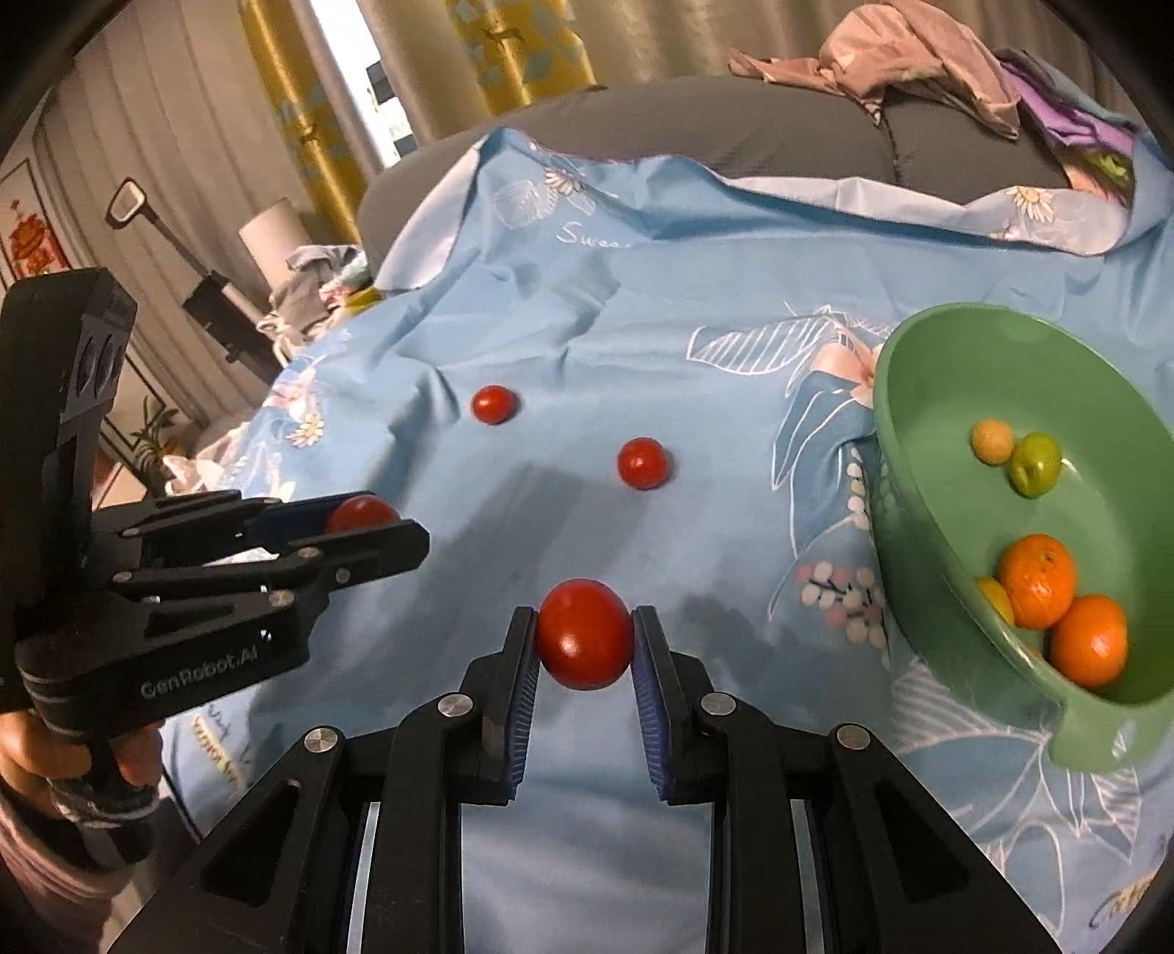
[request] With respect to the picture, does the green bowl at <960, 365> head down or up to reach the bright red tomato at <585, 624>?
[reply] down
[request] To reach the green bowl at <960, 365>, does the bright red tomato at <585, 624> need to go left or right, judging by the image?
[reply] right
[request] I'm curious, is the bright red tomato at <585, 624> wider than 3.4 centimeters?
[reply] no
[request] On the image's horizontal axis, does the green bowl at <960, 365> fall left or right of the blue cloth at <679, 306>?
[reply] right
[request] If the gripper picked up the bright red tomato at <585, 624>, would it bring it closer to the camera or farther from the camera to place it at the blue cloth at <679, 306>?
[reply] farther
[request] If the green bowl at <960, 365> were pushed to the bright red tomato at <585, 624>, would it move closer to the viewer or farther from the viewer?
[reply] closer
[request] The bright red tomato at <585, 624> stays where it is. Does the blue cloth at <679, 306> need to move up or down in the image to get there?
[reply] down
